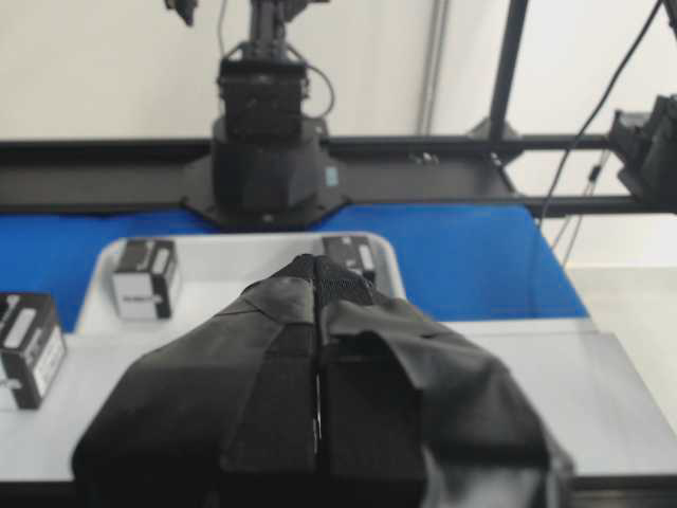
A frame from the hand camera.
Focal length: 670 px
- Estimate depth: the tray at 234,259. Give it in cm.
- 68.9 cm
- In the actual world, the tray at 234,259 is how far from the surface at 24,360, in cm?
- 28.4 cm
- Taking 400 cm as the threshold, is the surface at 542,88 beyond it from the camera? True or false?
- false
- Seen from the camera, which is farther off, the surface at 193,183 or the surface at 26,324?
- the surface at 193,183
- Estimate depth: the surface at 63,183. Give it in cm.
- 85.2 cm
